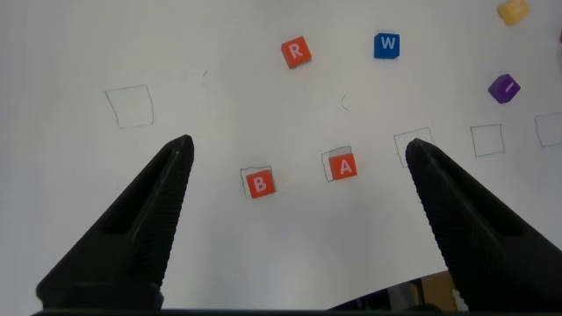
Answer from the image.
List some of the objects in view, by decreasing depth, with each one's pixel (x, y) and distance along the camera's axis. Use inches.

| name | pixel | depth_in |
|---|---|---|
| purple letter block | [505, 87] | 15.9 |
| blue letter block | [386, 46] | 14.9 |
| red letter block | [343, 166] | 14.6 |
| red letter block | [296, 52] | 14.2 |
| red letter block | [260, 183] | 14.0 |

